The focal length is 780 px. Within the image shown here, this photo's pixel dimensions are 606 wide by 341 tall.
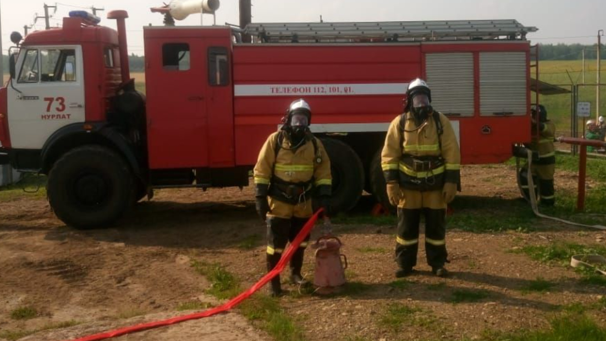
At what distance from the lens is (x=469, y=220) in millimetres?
10774

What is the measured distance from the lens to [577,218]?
10.9 meters

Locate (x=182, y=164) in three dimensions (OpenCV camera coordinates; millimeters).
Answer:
(-1748, -87, 11232)

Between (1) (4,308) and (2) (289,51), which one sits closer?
(1) (4,308)

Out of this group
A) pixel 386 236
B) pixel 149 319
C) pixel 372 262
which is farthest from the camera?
pixel 386 236

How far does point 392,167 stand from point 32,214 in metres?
7.60

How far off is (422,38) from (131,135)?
4.56 metres

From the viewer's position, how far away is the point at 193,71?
36.4 feet

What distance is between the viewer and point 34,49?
1111 centimetres

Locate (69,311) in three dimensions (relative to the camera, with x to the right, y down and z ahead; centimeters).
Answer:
(-224, 136, 747)

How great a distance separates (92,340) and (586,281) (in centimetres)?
453

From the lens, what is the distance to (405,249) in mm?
7767

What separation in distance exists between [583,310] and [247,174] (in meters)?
6.20

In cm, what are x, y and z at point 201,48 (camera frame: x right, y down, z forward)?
(-145, -175, 1109)

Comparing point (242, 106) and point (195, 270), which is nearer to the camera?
point (195, 270)

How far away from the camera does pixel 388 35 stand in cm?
1146

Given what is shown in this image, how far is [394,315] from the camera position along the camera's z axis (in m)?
6.48

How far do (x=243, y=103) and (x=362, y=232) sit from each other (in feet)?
8.42

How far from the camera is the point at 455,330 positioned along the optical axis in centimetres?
609

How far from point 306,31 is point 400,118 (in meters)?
4.03

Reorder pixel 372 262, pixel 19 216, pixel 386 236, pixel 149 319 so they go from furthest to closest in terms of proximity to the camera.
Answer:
1. pixel 19 216
2. pixel 386 236
3. pixel 372 262
4. pixel 149 319

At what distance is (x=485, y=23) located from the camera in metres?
11.6
